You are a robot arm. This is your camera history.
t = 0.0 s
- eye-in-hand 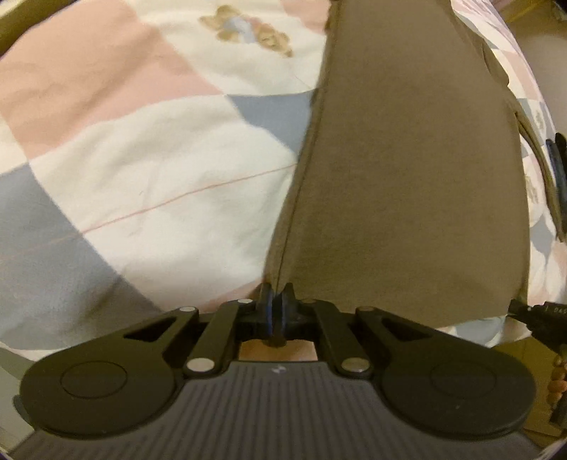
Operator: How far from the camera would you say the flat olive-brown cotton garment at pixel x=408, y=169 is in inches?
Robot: 8 inches.
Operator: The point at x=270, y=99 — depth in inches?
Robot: 7 inches.
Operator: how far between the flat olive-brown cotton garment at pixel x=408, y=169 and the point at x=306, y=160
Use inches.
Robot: 4 inches.
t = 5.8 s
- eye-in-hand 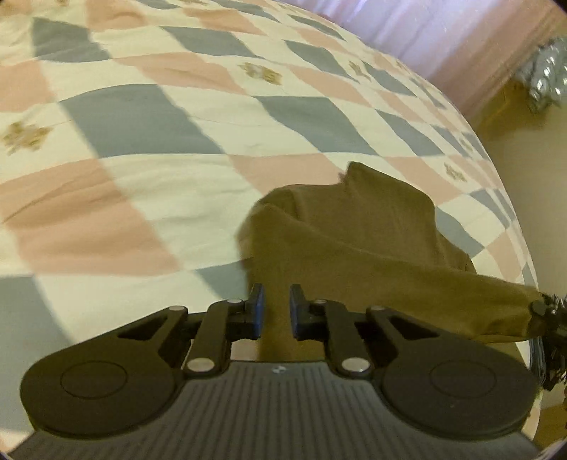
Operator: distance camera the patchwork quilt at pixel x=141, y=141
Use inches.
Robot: 9 inches.
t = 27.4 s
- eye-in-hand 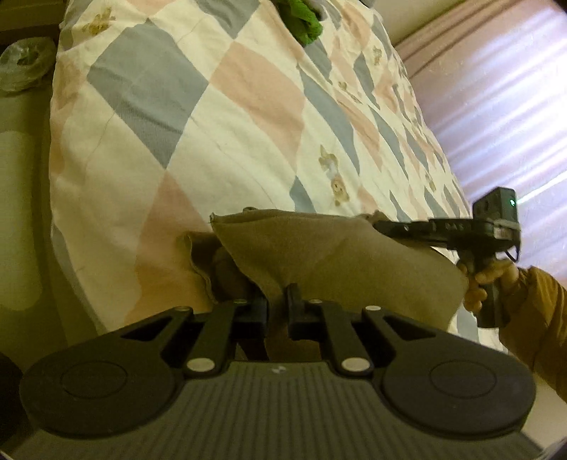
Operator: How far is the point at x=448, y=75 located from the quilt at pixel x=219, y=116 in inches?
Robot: 78 inches.
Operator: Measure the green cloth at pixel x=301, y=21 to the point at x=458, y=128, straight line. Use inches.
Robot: 64 inches.
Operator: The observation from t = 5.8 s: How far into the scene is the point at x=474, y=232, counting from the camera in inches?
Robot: 16 inches.
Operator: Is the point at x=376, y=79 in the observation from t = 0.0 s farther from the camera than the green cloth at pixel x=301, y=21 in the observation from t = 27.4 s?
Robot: No.
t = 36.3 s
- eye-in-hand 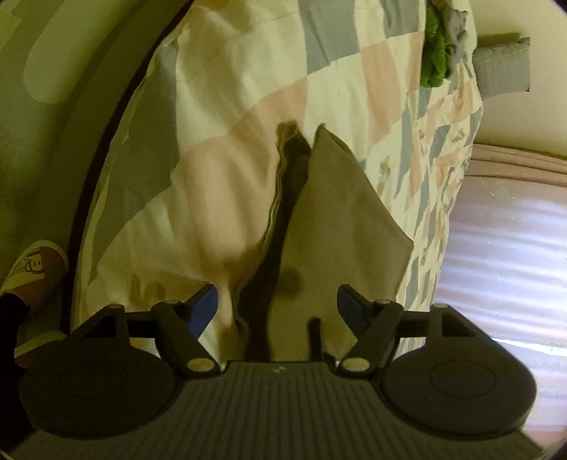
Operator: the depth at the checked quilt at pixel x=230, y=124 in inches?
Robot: 6 inches.
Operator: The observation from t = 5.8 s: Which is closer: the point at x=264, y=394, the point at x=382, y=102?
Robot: The point at x=264, y=394.
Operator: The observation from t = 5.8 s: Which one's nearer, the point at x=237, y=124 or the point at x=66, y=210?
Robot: The point at x=66, y=210.
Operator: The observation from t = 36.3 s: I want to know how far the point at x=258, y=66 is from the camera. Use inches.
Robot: 6 inches.
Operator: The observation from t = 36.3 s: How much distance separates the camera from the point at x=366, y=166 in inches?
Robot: 12 inches.
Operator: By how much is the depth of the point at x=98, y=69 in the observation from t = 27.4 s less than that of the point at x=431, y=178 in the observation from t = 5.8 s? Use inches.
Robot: 11 inches.
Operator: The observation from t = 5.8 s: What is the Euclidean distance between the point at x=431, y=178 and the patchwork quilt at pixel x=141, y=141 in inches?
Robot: 19 inches.
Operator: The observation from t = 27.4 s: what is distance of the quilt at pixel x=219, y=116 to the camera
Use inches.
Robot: 9 inches.
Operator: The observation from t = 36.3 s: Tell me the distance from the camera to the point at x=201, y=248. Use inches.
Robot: 6 inches.
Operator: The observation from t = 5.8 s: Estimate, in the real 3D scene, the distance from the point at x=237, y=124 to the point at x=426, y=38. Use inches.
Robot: 64 inches.
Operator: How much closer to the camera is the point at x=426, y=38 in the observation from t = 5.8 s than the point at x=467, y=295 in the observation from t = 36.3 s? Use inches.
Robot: 15 inches.
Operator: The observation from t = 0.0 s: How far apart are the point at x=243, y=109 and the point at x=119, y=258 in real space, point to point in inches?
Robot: 5 inches.
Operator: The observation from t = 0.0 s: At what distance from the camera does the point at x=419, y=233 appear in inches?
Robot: 8 inches.
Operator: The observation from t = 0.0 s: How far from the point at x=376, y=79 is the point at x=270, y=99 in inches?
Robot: 4 inches.
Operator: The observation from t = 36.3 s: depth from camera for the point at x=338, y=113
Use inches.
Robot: 9 inches.
